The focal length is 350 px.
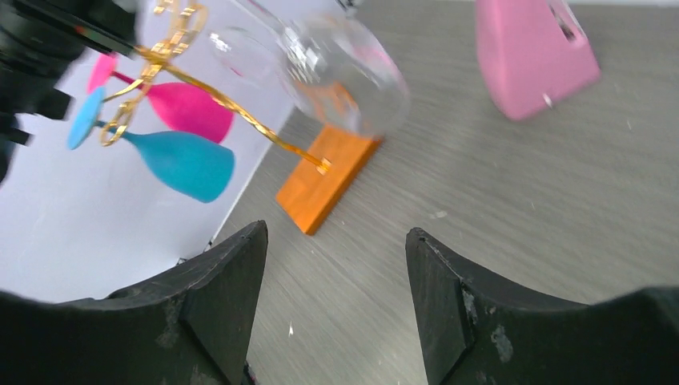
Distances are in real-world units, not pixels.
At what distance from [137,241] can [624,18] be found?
35.38 inches

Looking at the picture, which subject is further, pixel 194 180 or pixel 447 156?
pixel 447 156

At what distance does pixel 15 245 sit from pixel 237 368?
746 mm

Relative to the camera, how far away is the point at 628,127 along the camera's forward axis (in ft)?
1.179

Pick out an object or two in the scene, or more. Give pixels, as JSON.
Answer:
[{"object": "clear glass", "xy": [345, 72]}]

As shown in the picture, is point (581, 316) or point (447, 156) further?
point (447, 156)

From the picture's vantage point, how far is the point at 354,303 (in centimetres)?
49.0

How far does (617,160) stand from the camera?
0.355m

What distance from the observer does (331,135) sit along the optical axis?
61.5 centimetres

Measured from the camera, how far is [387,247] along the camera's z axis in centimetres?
48.9

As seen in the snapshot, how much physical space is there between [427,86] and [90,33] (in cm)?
45.5

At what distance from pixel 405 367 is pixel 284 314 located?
0.226 metres

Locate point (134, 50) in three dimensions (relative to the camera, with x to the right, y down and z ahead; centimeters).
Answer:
(-12.9, -8.9, 21.4)

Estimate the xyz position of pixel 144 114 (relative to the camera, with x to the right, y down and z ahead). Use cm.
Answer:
(-37.5, -15.1, 65.4)

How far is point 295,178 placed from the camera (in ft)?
2.086

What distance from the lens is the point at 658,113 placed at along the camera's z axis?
34.8 centimetres

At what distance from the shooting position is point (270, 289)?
0.605 m

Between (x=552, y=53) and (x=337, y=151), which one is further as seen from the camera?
(x=337, y=151)
